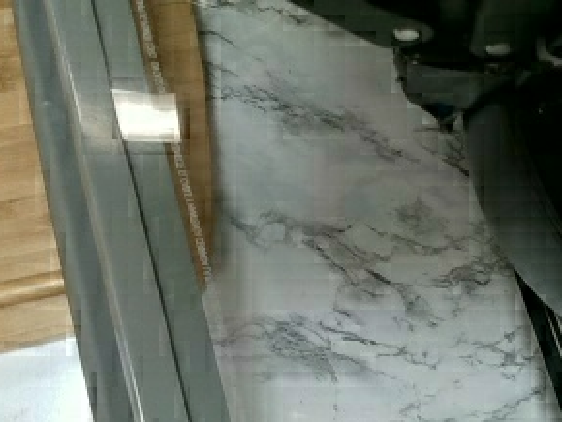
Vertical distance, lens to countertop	259 millimetres.
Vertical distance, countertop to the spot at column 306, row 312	0 millimetres.
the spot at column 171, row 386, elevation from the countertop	79 millimetres.
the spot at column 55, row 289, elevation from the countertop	18 millimetres.
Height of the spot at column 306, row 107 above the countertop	0 millimetres.
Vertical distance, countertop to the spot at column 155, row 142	74 millimetres.
